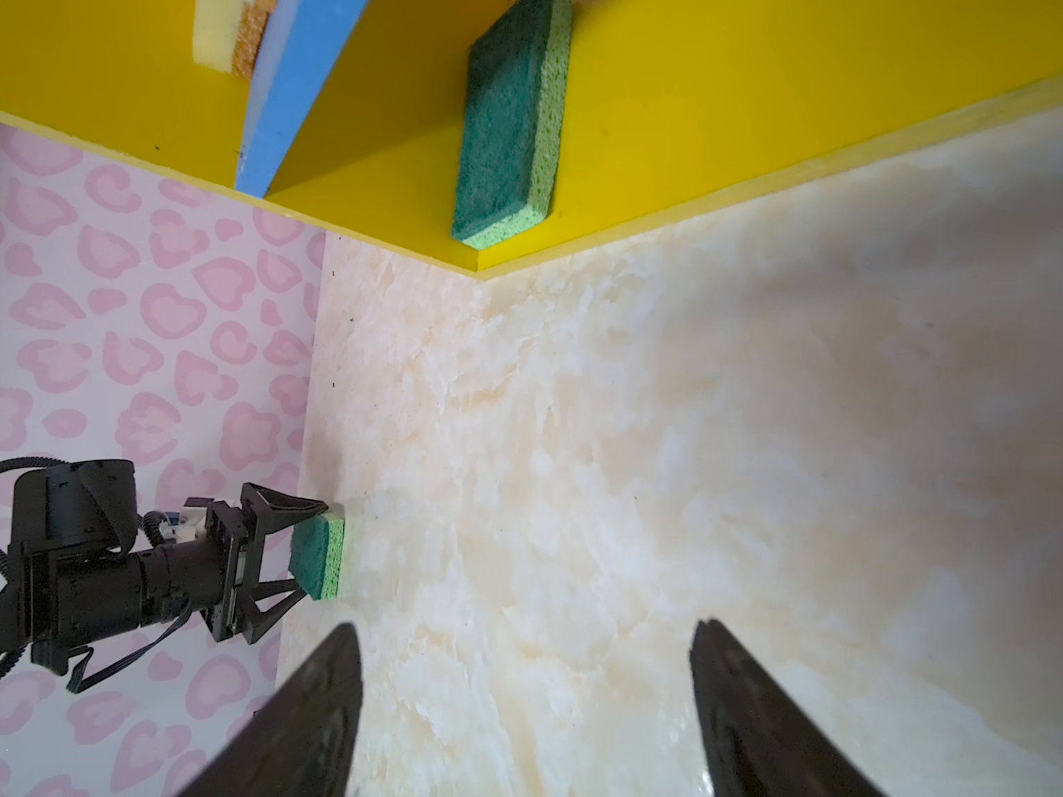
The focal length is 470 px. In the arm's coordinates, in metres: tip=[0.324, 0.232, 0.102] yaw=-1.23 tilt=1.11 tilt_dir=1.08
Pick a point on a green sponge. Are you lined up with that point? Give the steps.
Green sponge: at (521, 52)
Going straight down, the gripper lands at: (755, 599)
Gap right in the image: about -0.071 m
Gap up in the image: about 0.242 m
Image right, in the arm's axes = (cos(yaw), sin(yaw)) = (cos(-1.23), sin(-1.23)) = (0.334, -0.942)
Image up, in the arm's axes = (-sin(yaw), cos(yaw)) = (0.942, 0.334)
Move = gap right * image right + gap up * image up = -0.071 * (0.334, -0.942) + 0.242 * (0.942, 0.334) = (0.204, 0.148) m
New position = tip + move = (0.324, 0.232) + (0.204, 0.148) = (0.528, 0.380) m
Length of the move = sqrt(0.204^2 + 0.148^2) = 0.252 m
Lined up (within 0.02 m)? 0.252 >= 0.02, so no
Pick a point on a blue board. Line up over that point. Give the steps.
Blue board: at (326, 17)
Going straight down, the gripper lands at: (755, 599)
Gap right in the image: about -0.012 m
Gap up in the image: about 0.131 m
Image right, in the arm's axes = (cos(yaw), sin(yaw)) = (cos(-1.23), sin(-1.23)) = (0.334, -0.942)
Image up, in the arm's axes = (-sin(yaw), cos(yaw)) = (0.942, 0.334)
Move = gap right * image right + gap up * image up = -0.012 * (0.334, -0.942) + 0.131 * (0.942, 0.334) = (0.119, 0.055) m
New position = tip + move = (0.324, 0.232) + (0.119, 0.055) = (0.443, 0.287) m
Length of the move = sqrt(0.119^2 + 0.055^2) = 0.131 m
Lined up already (within 0.02 m)? 0.131 >= 0.02, so no
